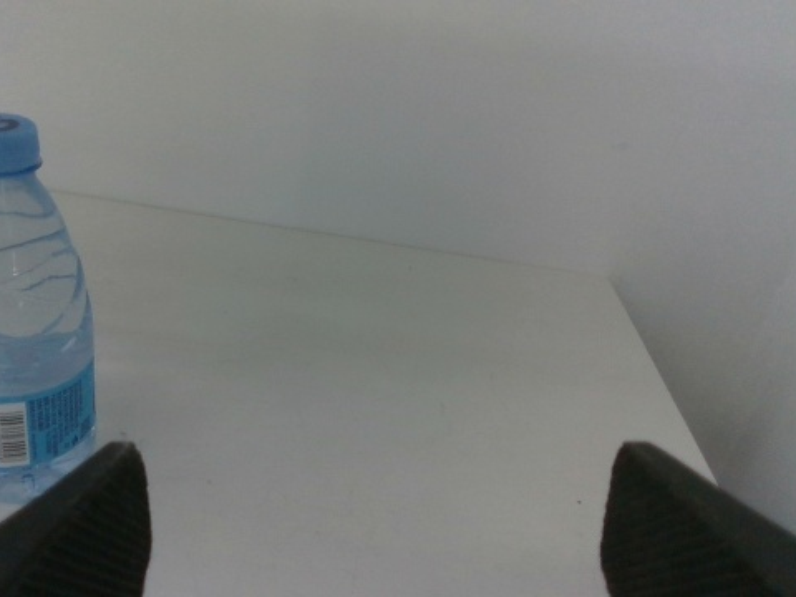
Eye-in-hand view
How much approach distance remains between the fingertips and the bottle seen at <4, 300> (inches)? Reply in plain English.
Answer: The axial distance from the jaws to the bottle seen at <4, 300> is 6.7 in.
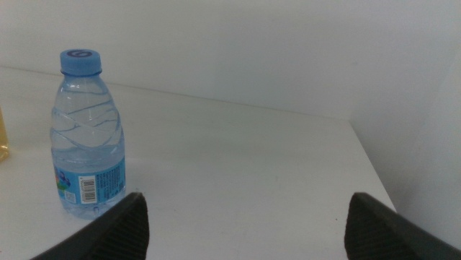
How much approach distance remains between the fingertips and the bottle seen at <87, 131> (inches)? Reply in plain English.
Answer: The axial distance from the jaws to the bottle seen at <87, 131> is 6.7 in.
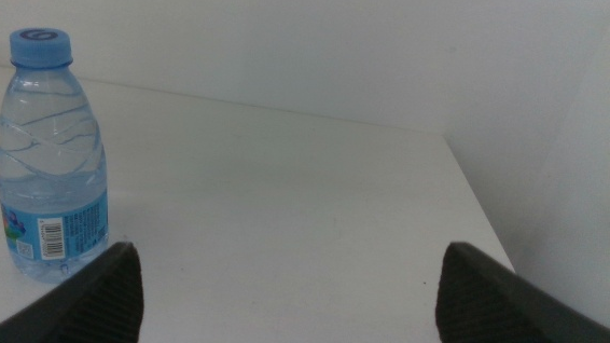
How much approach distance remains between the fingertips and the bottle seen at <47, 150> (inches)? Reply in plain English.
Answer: The axial distance from the jaws to the bottle seen at <47, 150> is 6.6 in.
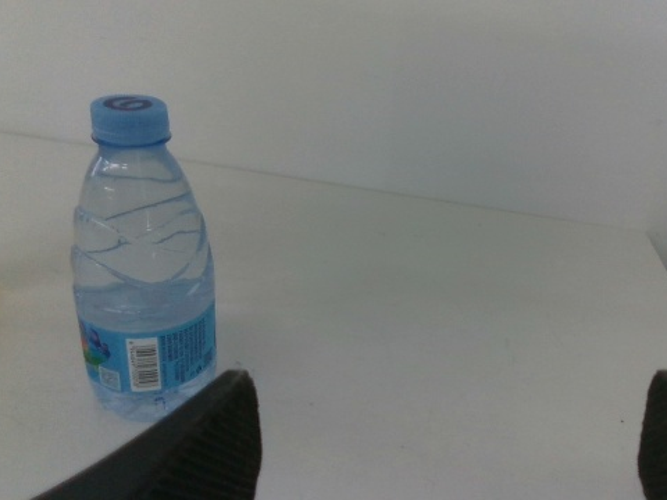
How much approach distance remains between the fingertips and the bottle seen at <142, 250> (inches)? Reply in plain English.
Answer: The axial distance from the jaws to the bottle seen at <142, 250> is 6.7 in.
